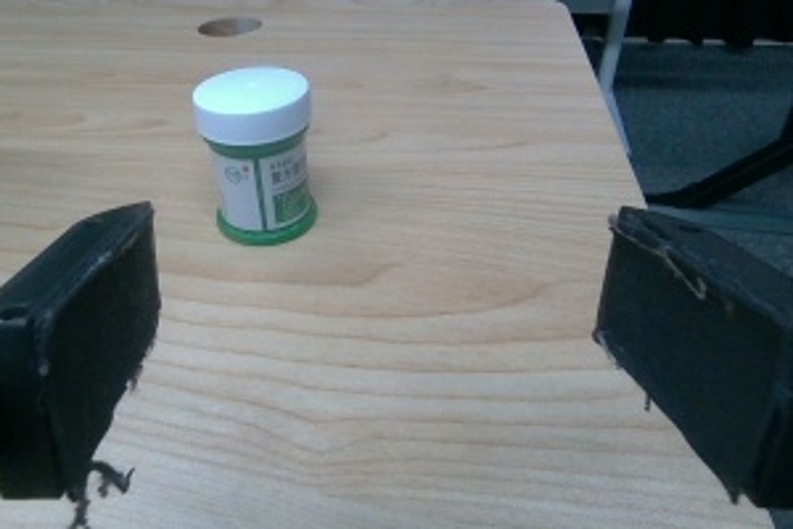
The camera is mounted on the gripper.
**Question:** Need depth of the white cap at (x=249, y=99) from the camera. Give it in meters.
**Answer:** The depth is 0.191 meters.

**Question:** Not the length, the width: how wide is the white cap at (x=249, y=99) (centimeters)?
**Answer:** That'd be about 3.9 centimeters.

